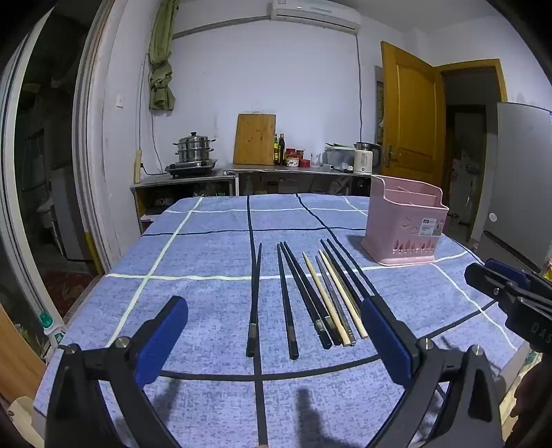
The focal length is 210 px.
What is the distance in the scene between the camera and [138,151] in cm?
113.8

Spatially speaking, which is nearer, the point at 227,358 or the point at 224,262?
the point at 227,358

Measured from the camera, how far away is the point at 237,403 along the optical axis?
13.0 centimetres

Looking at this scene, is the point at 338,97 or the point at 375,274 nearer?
the point at 375,274

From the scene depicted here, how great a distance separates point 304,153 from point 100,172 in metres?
1.538

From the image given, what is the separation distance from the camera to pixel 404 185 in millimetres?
360

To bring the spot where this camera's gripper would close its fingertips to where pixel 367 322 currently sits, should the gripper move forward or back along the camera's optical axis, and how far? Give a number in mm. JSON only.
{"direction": "back", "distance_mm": 39}

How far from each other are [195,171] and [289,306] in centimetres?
125.0

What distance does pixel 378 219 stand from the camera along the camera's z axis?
333mm

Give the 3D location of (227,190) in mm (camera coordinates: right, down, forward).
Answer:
(-296, -302, 1351)

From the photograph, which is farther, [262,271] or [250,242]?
[250,242]

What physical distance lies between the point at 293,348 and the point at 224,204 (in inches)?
19.55

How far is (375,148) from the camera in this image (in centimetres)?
132.3

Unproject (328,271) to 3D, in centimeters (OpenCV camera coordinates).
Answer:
(8.3, 5.3, 31.1)

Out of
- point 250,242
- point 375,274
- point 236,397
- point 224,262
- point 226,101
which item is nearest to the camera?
point 236,397

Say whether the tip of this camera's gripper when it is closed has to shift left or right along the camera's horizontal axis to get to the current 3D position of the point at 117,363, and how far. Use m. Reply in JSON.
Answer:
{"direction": "left", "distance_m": 0.053}

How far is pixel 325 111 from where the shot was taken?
1.574 m

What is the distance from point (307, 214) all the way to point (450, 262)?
371 millimetres

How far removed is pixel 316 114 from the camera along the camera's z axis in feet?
5.185

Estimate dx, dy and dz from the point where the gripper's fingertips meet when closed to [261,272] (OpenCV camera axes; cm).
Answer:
(-1.6, 1.7, 17.7)

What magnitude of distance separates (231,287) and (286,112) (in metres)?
1.705

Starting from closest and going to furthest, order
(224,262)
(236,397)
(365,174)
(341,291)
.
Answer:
(236,397), (341,291), (224,262), (365,174)

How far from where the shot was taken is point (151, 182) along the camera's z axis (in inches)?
47.21

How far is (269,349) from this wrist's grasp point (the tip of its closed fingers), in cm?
9.1

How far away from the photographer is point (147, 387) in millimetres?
126

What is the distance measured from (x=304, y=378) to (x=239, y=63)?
6.546 ft

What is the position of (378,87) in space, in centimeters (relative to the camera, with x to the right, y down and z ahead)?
(101.4, -144.2, 148.0)
